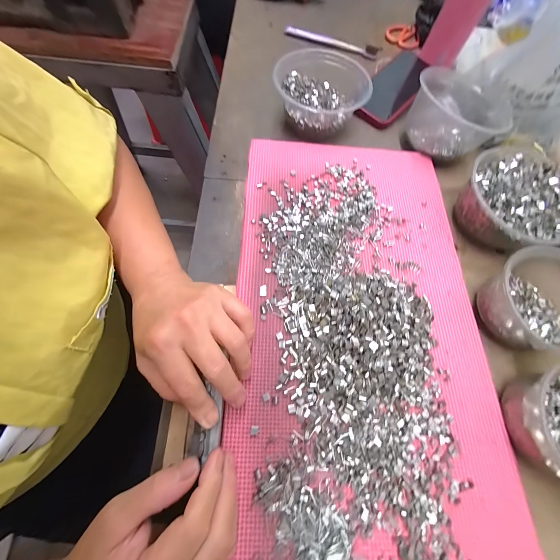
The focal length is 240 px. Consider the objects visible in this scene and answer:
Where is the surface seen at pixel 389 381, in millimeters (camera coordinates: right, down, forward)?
(107, 99, 233)

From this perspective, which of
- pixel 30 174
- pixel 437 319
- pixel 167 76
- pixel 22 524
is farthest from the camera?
pixel 167 76

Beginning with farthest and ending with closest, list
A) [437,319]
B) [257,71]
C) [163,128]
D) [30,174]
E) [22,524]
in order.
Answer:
[163,128]
[257,71]
[22,524]
[437,319]
[30,174]

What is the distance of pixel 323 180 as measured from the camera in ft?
1.050

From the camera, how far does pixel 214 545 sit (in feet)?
0.504

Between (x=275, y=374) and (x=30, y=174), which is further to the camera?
(x=275, y=374)

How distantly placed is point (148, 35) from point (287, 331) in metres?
0.658

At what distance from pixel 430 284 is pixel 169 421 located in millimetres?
315

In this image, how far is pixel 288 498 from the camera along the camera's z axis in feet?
0.650

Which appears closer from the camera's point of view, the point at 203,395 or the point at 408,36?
the point at 203,395

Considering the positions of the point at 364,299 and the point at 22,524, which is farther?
the point at 22,524

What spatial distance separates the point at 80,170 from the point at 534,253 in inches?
17.92

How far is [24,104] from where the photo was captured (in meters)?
0.185

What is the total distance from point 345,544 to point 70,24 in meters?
0.894

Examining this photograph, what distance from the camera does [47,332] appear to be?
17.5 cm

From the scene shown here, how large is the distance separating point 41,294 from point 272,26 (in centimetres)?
60.4

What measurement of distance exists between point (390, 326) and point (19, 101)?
1.190 ft

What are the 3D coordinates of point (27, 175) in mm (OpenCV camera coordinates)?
(-155, -64, 146)

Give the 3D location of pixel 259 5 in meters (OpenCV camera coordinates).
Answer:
(-0.043, -0.570, 0.494)

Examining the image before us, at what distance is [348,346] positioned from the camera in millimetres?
231

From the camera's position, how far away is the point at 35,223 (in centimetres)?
15.9

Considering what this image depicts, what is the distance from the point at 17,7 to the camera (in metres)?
0.461

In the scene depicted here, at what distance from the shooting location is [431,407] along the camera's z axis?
9.09 inches
